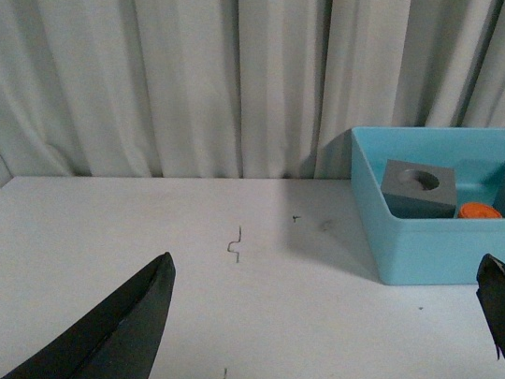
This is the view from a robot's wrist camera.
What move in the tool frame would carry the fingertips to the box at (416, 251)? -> 13.2 cm to the right; 19.4 cm down; 22.7 cm forward
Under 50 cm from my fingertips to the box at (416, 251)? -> yes
